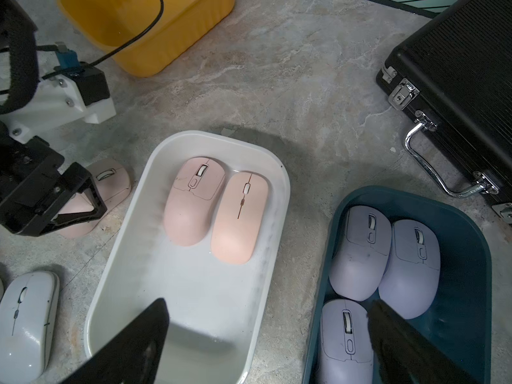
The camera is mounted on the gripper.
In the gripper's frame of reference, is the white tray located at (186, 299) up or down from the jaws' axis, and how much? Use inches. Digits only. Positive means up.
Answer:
-5.8
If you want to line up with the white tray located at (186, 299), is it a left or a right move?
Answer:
left
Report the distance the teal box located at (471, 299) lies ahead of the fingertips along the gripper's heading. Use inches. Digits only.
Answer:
3.8
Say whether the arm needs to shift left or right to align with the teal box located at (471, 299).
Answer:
right
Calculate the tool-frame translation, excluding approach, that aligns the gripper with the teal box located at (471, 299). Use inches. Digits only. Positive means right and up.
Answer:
(8.7, -4.4)
